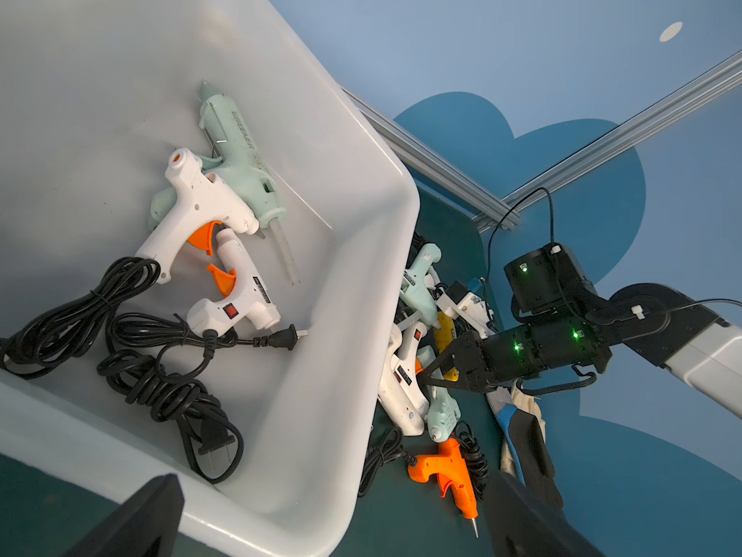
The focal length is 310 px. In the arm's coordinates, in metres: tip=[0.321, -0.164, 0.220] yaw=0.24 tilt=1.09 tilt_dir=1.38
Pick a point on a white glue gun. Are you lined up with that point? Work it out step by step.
White glue gun: pixel (208, 202)
Spot straight below the gripper: (172, 473)
Offset right in the picture: about -0.026 m, after correcting for the viewing angle (in raw pixels, the point is right of the landing spot)
Offset up in the picture: about 0.195 m
Picture right, in the arm's axes = (cos(yaw), sin(yaw)) = (cos(0.24), sin(0.24)) = (0.971, 0.238)
Picture up, in the arm's axes = (-sin(yaw), cos(yaw)) = (-0.238, 0.971)
Move = offset right * picture right + offset up * picture up = -0.026 * (0.971, 0.238) + 0.195 * (-0.238, 0.971) = (-0.072, 0.183) m
New position = tip + move = (0.321, -0.164) + (-0.072, 0.183) = (0.249, 0.019) m
Distance to move = sqrt((-0.072)^2 + 0.183^2) = 0.197 m
Lined up (within 0.02 m)? 0.197 >= 0.02, so no
